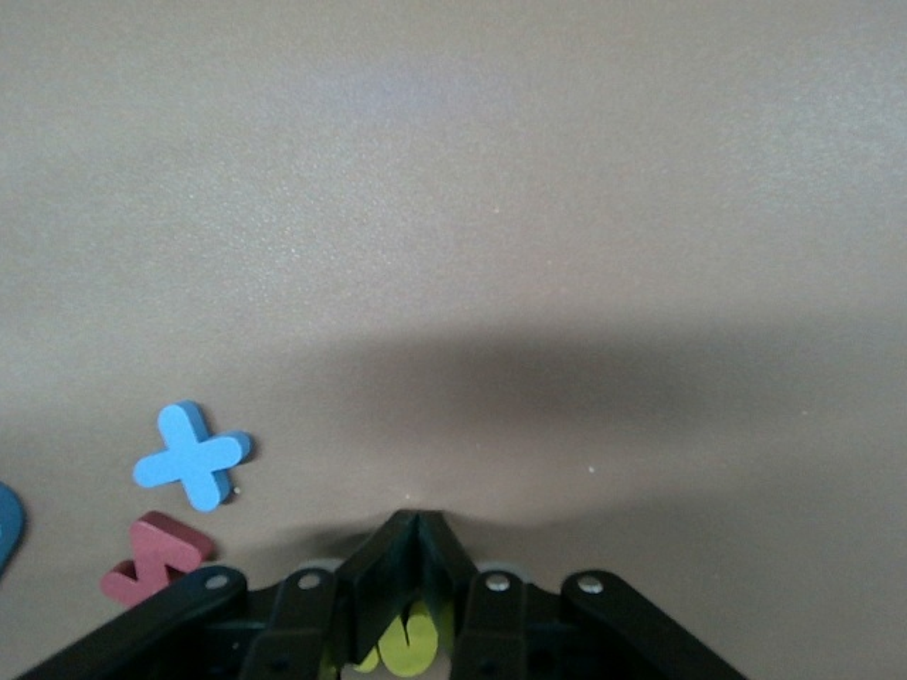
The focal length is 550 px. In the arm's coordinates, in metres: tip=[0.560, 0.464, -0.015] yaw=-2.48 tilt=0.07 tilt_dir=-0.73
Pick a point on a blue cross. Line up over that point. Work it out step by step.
Blue cross: at (196, 459)
Going straight down, the gripper lands at: (420, 541)
Error right in the image ≈ -0.058 m
Error up in the image ≈ 0.029 m
Image right, in the arm's axes = (cos(yaw), sin(yaw)) = (cos(-2.48), sin(-2.48)) = (-0.789, -0.614)
Image up, in the arm's axes = (-sin(yaw), cos(yaw)) = (0.614, -0.789)
Move = error right × image right + error up × image up = -0.058 × (-0.789, -0.614) + 0.029 × (0.614, -0.789) = (0.064, 0.013) m
Target = tip + move = (0.560, 0.464) + (0.064, 0.013) = (0.624, 0.477) m
Distance to move = √(0.064² + 0.013²) = 0.065 m
Lined up already (within 0.02 m)? 0.065 ≥ 0.02, so no
